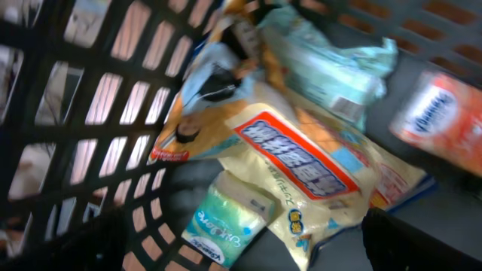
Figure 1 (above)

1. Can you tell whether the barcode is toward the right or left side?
right
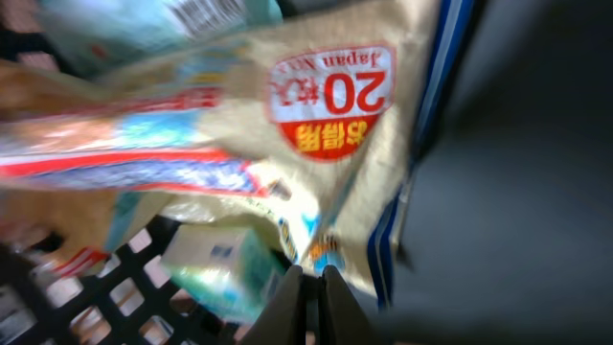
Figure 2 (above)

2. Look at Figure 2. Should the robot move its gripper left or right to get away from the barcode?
right
